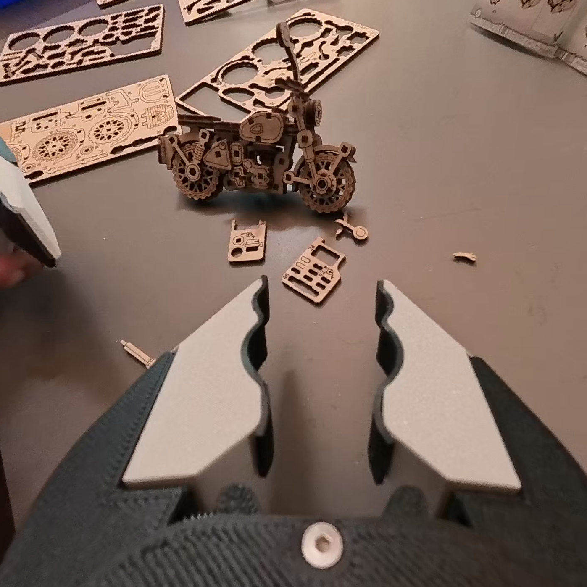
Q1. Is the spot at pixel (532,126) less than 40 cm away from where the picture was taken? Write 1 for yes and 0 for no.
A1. 1

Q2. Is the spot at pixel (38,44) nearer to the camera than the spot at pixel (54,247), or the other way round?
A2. The spot at pixel (54,247)

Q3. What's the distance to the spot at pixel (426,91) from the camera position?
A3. 25.9 cm

